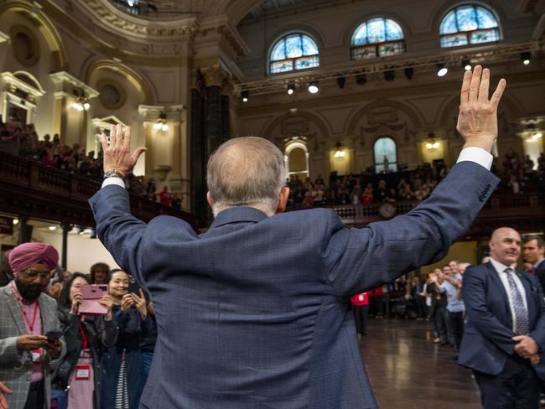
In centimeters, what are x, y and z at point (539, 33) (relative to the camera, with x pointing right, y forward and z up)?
(1115, 1861, 716)

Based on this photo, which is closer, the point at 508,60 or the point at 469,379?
the point at 469,379

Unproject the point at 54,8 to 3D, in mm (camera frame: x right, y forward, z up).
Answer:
(-7010, 14359, 6307)

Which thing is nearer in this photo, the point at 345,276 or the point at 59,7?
the point at 345,276

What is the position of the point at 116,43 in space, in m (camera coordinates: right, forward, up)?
(-6.08, 17.42, 6.31)

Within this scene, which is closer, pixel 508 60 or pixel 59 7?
pixel 59 7

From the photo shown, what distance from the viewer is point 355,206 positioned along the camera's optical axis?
17031 millimetres

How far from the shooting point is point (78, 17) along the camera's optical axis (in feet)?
50.8

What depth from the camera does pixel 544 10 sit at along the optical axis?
18.2m

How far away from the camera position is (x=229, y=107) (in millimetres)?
19734

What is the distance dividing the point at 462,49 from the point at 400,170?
6358mm

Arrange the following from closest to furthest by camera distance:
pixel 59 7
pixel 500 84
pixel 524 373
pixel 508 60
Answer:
pixel 500 84, pixel 524 373, pixel 59 7, pixel 508 60

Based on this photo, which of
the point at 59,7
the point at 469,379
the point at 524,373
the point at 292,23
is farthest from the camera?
the point at 292,23

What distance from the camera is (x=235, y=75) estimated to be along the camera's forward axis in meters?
21.2

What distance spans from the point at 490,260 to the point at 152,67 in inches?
682

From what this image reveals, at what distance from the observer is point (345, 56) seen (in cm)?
2278

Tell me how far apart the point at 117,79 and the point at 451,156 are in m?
15.1

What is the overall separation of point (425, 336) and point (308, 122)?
14.4 meters

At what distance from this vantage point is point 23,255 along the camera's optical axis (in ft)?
9.29

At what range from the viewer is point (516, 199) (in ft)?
50.5

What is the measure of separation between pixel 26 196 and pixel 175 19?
464 inches

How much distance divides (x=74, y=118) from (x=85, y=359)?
1315cm

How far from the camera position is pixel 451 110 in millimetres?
21062
